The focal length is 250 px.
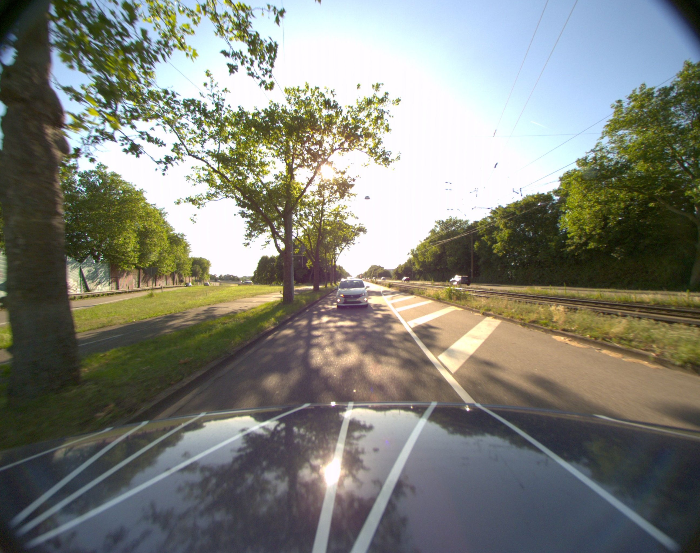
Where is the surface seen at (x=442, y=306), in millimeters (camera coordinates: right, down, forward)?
(4755, 1424, 12797)

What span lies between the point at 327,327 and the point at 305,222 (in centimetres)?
1420

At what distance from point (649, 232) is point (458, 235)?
3932 centimetres

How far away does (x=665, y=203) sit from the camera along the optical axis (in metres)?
21.9

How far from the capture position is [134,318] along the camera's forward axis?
11.8 metres

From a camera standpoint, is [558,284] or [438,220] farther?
[438,220]

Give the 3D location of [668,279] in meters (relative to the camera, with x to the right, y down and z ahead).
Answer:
(28.07, -0.02, 21.75)

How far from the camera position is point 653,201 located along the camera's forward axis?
81.4 ft

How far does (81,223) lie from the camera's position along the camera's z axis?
105 feet

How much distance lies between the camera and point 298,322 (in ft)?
31.2

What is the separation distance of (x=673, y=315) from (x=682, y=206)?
29.7 m

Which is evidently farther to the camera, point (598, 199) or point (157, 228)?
point (157, 228)

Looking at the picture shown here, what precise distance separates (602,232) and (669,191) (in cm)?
859

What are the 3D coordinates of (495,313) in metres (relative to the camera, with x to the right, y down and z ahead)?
(5.20, 1.23, 8.86)

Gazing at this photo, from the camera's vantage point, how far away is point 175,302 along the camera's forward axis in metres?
19.7

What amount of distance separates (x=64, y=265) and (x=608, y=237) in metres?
57.9

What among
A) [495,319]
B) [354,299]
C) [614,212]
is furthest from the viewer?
[614,212]

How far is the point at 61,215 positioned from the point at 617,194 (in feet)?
223

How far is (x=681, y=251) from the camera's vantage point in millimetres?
20633

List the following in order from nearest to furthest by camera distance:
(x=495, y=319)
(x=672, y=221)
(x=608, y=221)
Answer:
(x=495, y=319), (x=672, y=221), (x=608, y=221)

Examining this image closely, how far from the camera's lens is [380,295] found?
71.0 feet

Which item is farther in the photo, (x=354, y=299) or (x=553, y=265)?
(x=553, y=265)

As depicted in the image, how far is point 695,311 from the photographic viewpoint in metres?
9.23
